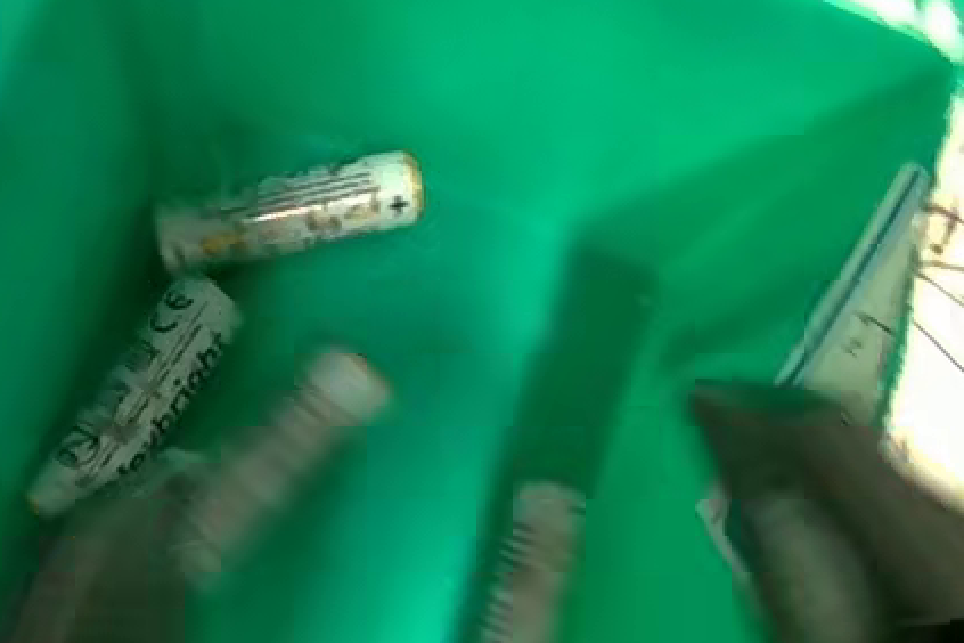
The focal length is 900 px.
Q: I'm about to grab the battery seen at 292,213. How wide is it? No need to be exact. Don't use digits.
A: fourteen millimetres
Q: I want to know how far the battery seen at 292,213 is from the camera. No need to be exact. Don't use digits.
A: one hundred seventy-four millimetres
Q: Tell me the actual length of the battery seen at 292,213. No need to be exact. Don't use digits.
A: fifty-two millimetres
